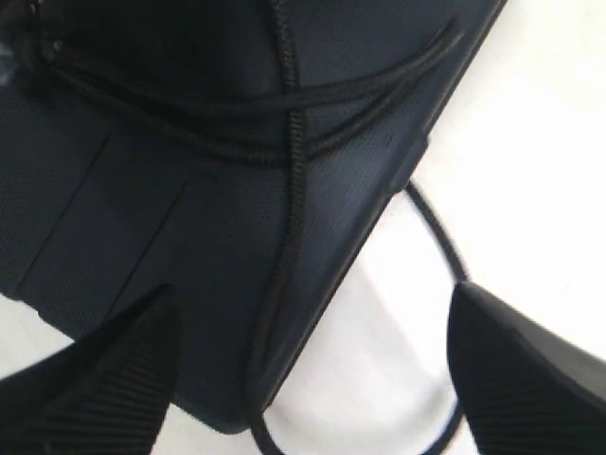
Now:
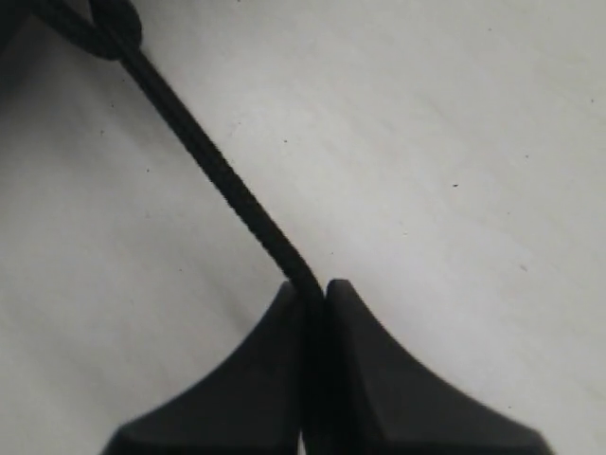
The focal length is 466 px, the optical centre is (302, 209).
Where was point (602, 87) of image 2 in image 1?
out of view
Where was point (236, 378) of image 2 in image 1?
on the gripper
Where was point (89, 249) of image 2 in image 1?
hidden
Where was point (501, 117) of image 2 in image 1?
out of view
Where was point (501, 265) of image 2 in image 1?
out of view
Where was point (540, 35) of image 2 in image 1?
out of view
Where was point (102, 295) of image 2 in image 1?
hidden
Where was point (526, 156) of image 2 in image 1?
out of view
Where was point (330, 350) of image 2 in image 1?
on the gripper
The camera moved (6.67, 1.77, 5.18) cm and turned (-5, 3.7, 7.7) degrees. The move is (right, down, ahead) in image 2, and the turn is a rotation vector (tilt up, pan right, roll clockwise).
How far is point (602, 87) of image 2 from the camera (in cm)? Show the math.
Match in image 1: out of view, so can't triangulate
Estimated depth ~ 20.9 cm
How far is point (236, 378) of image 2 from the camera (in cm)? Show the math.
Match in image 1: it moves with the camera, so can't triangulate
Estimated depth ~ 7.2 cm
